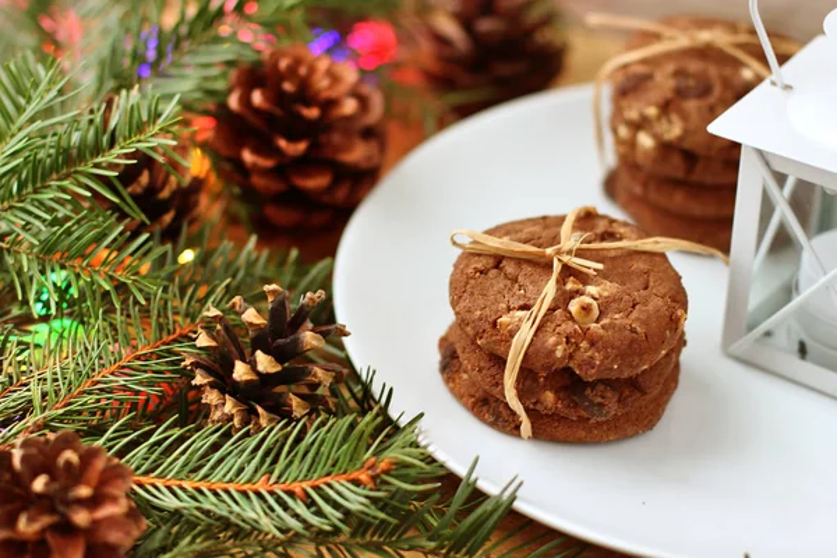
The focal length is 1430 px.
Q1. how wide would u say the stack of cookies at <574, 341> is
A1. about 6.7 cm

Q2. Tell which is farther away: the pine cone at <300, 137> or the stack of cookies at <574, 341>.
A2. the pine cone

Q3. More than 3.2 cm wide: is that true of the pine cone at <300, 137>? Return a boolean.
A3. true

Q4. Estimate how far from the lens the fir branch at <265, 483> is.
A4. about 36.1 cm

